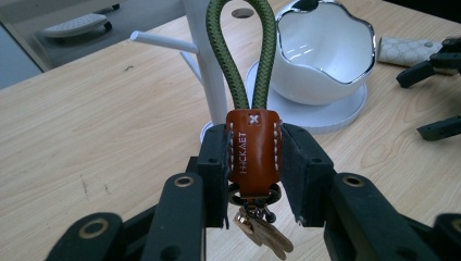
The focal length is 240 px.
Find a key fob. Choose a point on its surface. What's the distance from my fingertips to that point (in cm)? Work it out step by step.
Where the fingertips would meet: pixel (250, 146), depth ≈ 11.4 cm
Key fob: pixel (252, 152), depth ≈ 8.9 cm
Forward = object depth − fingertip depth = 8.9 − 11.4 = -2.5 cm
Right of the fingertips ≈ -0.1 cm
Down from the fingertips ≈ 0.1 cm
Straight-line distance = √(forward² + right² + down²) = √((-2.5)² + (-0.1)² + 0.1²) = 2.5 cm
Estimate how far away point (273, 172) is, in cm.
9.0
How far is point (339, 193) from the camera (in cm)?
6.5
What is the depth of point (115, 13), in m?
1.956
